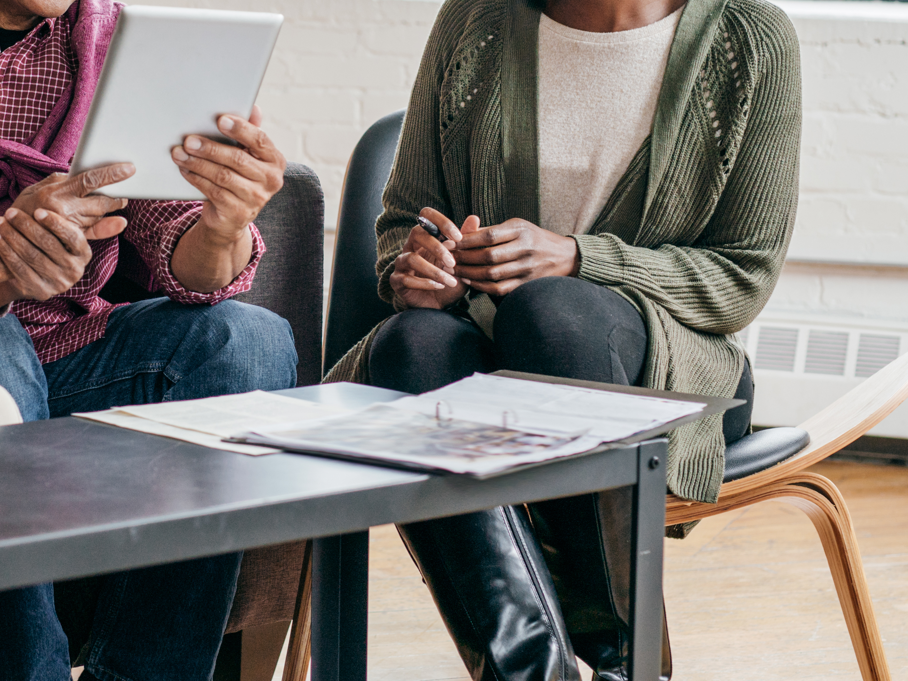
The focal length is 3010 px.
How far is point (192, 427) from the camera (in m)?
2.554
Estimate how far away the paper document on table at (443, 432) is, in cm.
248.8
